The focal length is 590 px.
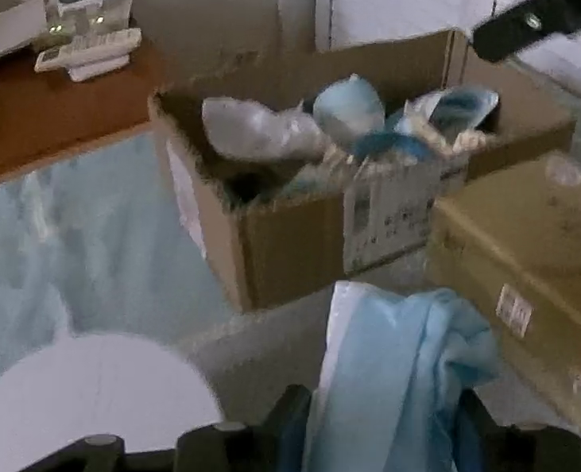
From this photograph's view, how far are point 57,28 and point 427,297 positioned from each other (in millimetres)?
735

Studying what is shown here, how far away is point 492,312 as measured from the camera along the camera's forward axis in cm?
26.5

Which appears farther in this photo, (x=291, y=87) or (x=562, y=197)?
(x=291, y=87)

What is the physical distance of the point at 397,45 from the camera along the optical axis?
0.397 meters

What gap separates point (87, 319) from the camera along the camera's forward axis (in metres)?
0.308

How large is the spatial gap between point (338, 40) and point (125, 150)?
64.3 centimetres

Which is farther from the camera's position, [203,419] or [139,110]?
[139,110]

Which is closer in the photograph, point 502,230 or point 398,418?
point 398,418

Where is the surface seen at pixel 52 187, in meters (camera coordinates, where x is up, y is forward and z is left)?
(0.035, 0.398, 0.171)

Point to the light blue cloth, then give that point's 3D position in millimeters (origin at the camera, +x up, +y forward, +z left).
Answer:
[389, 402], at (-38, 129, -22)

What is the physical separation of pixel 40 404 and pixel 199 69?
0.904m

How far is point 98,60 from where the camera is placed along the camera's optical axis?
66.9cm

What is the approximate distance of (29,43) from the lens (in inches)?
27.87

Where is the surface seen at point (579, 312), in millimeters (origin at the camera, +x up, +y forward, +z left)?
(-31, 217, -116)

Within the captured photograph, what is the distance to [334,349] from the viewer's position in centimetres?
14.6

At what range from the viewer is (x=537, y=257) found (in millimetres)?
241

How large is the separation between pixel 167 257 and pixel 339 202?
0.387 ft

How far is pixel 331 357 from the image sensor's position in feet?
0.474
